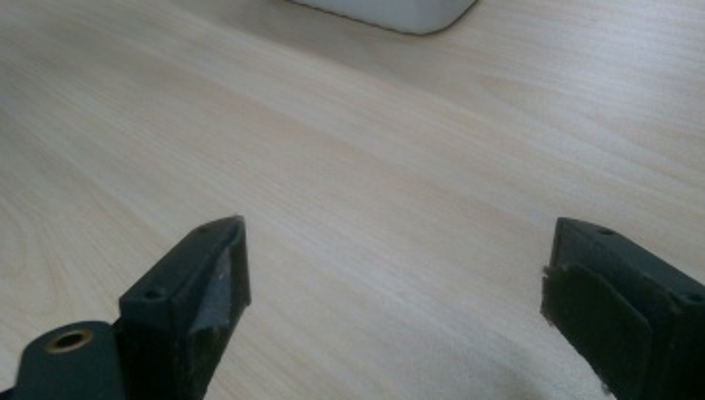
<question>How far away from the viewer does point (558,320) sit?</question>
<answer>91 mm</answer>
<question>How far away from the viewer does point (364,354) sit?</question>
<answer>133 mm</answer>
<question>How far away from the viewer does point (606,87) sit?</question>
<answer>185 mm</answer>
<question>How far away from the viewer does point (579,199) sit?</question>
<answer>154 mm</answer>
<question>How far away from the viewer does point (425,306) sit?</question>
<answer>139 mm</answer>
